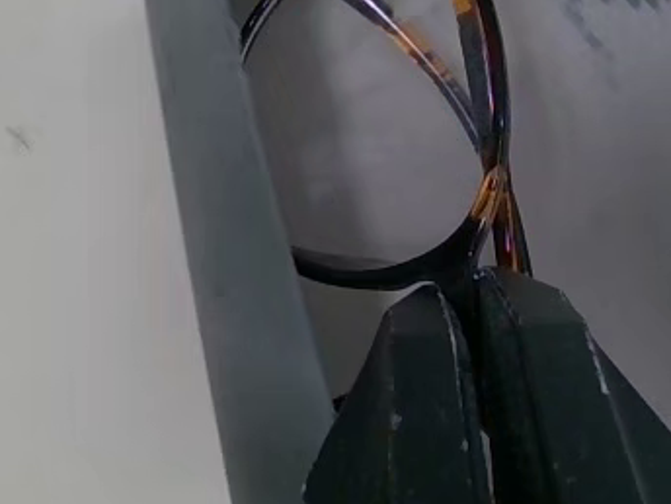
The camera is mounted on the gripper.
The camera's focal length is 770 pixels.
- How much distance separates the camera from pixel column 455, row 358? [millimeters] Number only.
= 74
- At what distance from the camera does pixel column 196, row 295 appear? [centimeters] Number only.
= 13.9
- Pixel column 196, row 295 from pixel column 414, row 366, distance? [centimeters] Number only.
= 7.3
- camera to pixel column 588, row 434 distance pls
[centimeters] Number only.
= 6.3
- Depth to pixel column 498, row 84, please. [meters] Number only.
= 0.134
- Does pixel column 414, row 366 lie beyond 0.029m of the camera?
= Yes.
